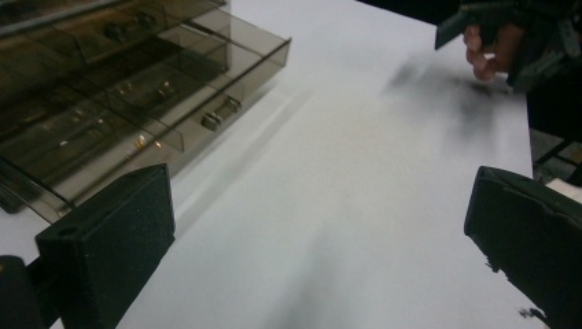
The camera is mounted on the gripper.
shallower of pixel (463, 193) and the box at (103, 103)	The box at (103, 103).
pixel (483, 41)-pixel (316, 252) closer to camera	Pixel (316, 252).
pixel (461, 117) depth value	33.6 cm.
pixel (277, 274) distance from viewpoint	18.6 cm.
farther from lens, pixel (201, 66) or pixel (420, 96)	Pixel (420, 96).
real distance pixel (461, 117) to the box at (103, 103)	35.0 cm.
